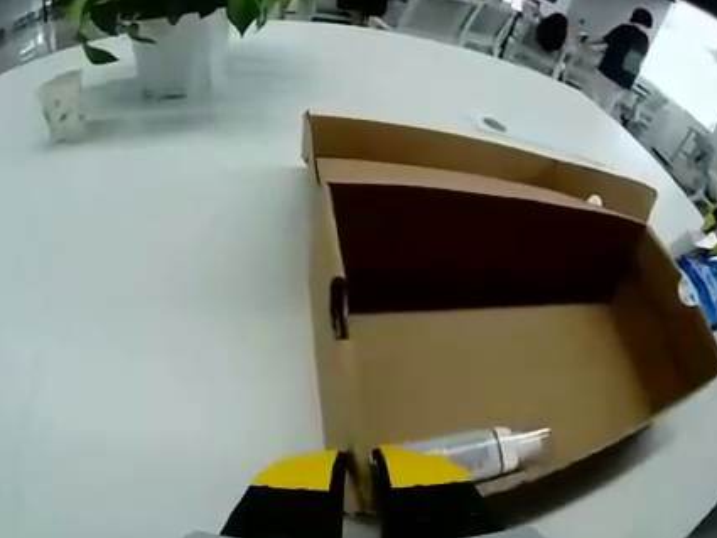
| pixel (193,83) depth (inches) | 16.2 |
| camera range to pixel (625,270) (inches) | 10.5 |
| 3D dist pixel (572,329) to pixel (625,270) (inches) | 3.4 |
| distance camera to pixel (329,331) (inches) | 5.9 |
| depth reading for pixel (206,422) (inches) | 6.9 |
